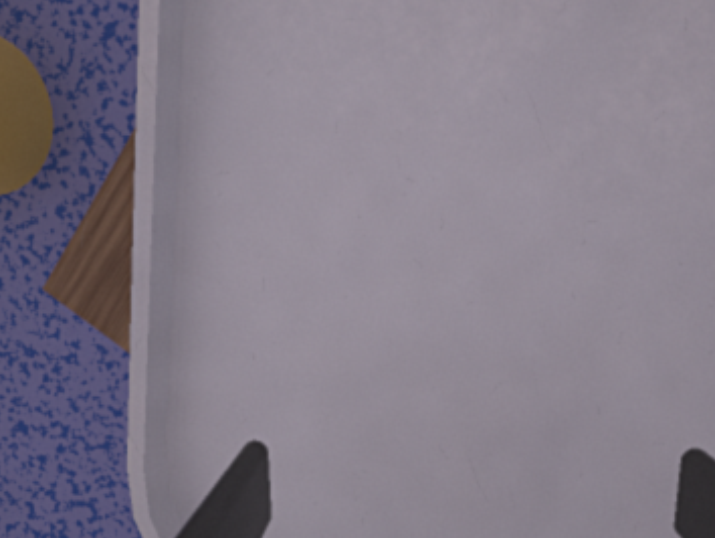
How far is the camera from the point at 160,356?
122mm

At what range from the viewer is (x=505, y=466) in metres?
0.111

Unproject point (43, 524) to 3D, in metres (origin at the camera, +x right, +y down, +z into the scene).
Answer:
(-0.108, 0.089, 0.149)

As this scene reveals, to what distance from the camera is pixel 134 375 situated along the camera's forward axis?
4.62 inches

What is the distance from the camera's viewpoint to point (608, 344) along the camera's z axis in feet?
0.332

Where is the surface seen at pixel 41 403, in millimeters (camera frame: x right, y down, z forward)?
(-103, 45, 142)

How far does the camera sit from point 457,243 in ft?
0.346

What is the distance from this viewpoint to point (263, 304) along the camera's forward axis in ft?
0.387

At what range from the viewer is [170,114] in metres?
0.112

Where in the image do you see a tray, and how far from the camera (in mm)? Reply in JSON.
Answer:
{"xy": [524, 255], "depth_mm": 103}

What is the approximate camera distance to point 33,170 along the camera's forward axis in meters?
0.129
